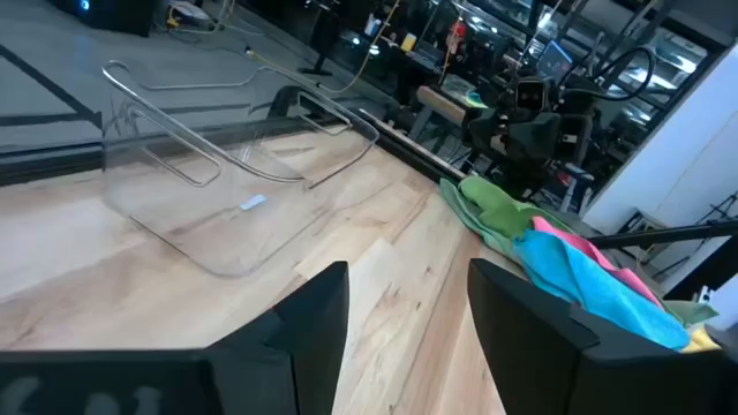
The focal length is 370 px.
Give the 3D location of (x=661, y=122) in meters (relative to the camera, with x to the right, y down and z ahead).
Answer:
(2.889, -0.887, 3.691)

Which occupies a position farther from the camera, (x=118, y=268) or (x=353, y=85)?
(x=353, y=85)

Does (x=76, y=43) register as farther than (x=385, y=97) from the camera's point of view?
No

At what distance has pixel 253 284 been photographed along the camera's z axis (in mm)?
304

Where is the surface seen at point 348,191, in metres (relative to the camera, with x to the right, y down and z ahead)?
(-0.033, -0.028, 0.532)

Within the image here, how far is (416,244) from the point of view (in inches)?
19.78

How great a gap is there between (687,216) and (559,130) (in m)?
4.364

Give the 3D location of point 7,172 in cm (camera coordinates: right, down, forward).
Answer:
(-26.4, -2.8, 26.8)

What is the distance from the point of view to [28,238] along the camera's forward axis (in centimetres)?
24.1

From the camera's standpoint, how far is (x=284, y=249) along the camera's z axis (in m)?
0.359

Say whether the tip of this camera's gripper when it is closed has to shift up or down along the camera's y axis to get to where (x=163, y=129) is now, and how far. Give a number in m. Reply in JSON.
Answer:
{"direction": "up", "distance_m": 0.076}

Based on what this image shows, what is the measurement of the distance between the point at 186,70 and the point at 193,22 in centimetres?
112.7

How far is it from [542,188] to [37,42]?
115.23 inches

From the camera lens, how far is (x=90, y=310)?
0.224 meters

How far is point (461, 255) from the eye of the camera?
0.542 metres

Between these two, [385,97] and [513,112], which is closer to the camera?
[513,112]

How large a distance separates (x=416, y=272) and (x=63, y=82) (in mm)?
2457

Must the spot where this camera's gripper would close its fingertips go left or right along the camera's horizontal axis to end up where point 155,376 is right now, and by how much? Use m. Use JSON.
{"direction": "left", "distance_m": 0.031}

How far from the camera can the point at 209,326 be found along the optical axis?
0.833 ft

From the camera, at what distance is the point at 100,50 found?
2.535 meters

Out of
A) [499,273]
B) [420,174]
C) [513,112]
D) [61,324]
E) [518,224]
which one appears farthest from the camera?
[420,174]

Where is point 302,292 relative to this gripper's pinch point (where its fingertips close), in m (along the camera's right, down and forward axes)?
(-0.025, -0.001, -0.027)

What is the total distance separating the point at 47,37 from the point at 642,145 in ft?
16.561

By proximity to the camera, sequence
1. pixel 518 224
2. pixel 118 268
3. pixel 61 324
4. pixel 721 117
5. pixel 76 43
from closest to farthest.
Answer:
pixel 61 324
pixel 118 268
pixel 518 224
pixel 76 43
pixel 721 117

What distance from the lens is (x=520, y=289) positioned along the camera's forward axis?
8.2 centimetres

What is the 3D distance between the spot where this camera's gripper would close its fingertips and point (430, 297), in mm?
318

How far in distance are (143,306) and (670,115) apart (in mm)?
4699
